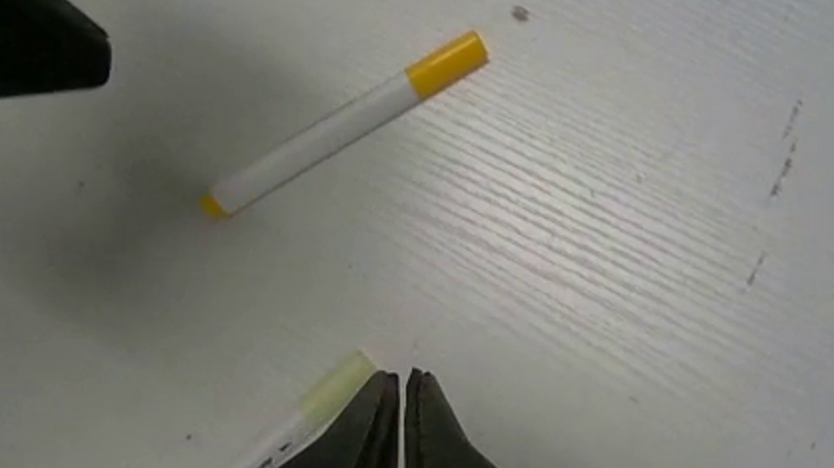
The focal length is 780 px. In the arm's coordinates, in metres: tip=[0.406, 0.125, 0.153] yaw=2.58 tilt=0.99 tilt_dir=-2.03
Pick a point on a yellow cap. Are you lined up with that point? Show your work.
Yellow cap: at (448, 64)
Spot straight below the gripper: (477, 385)
Gap right in the picture ~ -0.010 m
Gap up in the picture ~ 0.119 m
Picture right, in the arm's axes = (cos(yaw), sin(yaw)) = (cos(2.58), sin(2.58)) = (-0.846, 0.533)
Picture up, in the arm's axes = (-sin(yaw), cos(yaw)) = (-0.533, -0.846)
Move = gap right * picture right + gap up * picture up = -0.010 * (-0.846, 0.533) + 0.119 * (-0.533, -0.846) = (-0.055, -0.106) m
Target = tip + move = (0.406, 0.125) + (-0.055, -0.106) = (0.351, 0.019) m
Length of the move = sqrt((-0.055)**2 + (-0.106)**2) = 0.119 m
Lined up (within 0.02 m)? 0.119 >= 0.02, so no
